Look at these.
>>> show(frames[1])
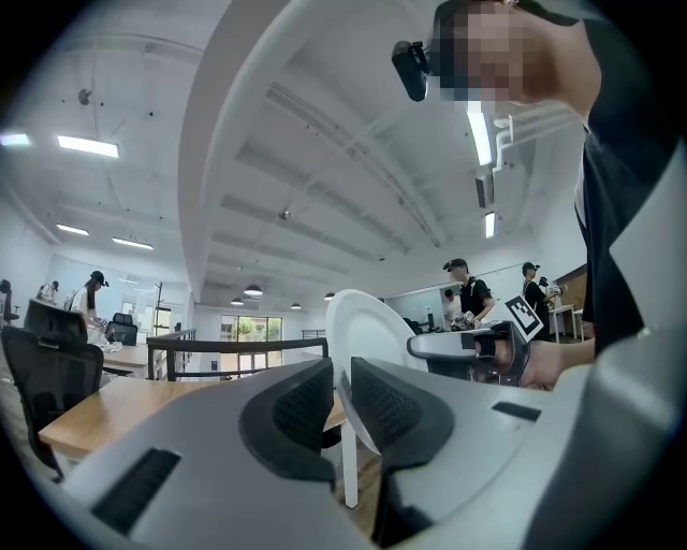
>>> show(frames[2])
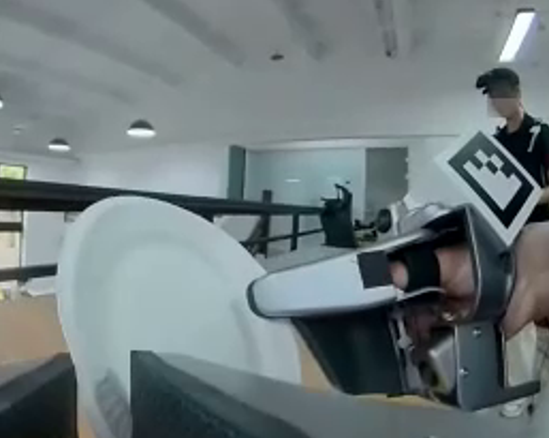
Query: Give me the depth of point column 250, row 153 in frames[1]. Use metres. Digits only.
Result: 2.02
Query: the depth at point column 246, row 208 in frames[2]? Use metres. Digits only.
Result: 1.76
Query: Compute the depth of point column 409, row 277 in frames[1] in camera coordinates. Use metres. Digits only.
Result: 5.54
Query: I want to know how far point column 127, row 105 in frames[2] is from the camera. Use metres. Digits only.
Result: 6.00
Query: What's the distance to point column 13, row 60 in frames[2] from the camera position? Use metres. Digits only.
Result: 3.77
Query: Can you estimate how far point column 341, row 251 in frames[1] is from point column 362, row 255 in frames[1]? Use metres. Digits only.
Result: 0.87
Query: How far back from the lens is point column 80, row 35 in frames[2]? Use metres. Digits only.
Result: 3.75
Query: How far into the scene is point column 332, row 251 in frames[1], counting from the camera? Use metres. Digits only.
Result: 5.49
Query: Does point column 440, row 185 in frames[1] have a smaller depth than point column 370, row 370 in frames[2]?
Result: No
